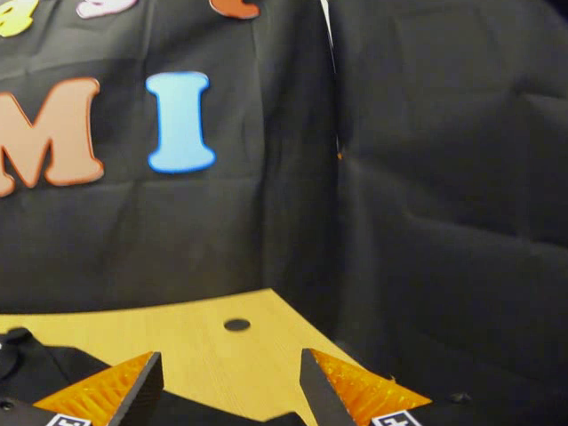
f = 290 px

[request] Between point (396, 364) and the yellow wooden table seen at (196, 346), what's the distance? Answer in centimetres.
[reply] ~63.3 cm.
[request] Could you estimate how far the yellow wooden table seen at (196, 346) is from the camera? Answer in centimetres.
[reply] ~47.2 cm.
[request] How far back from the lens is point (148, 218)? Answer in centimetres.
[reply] ~69.3 cm.
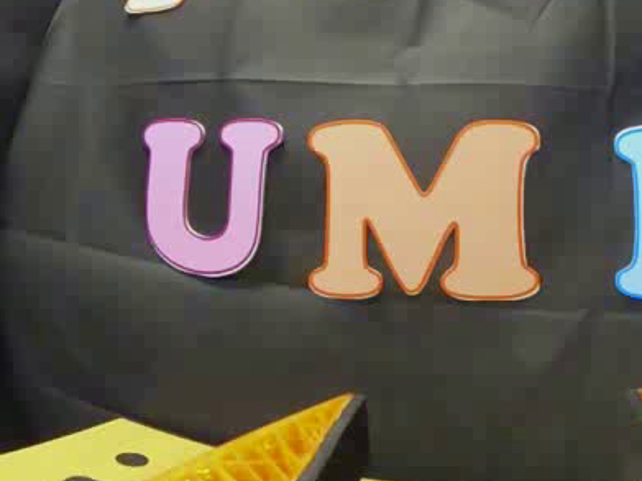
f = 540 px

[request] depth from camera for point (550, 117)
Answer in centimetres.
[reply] ~78.6 cm.
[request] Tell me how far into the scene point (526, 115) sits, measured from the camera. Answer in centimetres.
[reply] ~79.7 cm.
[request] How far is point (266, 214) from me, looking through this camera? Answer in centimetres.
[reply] ~90.9 cm.
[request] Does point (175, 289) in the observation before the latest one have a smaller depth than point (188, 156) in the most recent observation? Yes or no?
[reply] Yes.
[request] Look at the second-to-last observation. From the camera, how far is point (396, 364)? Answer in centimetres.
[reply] ~74.1 cm.
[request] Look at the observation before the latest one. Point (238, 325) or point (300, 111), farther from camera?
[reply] Point (300, 111).
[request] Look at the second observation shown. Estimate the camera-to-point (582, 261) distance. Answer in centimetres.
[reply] ~75.5 cm.
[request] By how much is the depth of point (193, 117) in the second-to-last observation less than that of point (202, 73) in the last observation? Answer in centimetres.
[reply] 24.1 cm.
